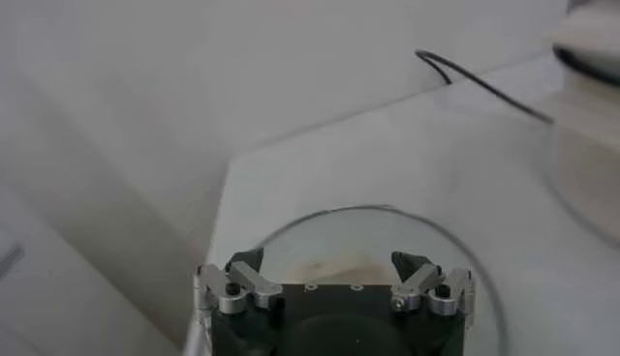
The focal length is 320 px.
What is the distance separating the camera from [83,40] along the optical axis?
48.2 cm

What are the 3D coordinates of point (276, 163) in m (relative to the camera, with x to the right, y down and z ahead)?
(-0.058, -0.035, 0.555)

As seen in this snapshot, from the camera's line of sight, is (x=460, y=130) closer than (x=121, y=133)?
Yes

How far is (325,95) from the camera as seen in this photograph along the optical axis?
1.905 feet

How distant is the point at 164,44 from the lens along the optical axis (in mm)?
500

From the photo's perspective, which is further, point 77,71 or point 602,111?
point 77,71

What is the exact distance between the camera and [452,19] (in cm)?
54.3

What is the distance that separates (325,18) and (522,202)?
39.2 cm

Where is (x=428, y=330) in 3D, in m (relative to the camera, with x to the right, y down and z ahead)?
(0.050, 0.062, 0.134)

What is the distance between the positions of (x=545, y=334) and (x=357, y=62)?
46.6 cm

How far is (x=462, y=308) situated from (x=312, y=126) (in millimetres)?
494

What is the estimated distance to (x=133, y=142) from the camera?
22.66 inches

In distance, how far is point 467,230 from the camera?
32.7cm

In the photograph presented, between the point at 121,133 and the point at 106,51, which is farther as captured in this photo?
the point at 121,133

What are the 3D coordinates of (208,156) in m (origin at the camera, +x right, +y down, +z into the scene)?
(-0.193, -0.052, 0.608)

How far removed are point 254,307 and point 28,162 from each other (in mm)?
636

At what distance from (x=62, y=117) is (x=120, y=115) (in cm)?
9.2

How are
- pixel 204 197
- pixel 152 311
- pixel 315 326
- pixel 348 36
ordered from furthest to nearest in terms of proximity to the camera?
pixel 152 311 > pixel 204 197 > pixel 348 36 > pixel 315 326

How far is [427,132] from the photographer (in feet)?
1.63

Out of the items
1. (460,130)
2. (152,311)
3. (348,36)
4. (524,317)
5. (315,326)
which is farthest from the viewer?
(152,311)

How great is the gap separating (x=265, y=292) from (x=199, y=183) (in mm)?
528

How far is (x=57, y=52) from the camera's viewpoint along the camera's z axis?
1.593 ft

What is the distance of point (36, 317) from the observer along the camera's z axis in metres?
0.43
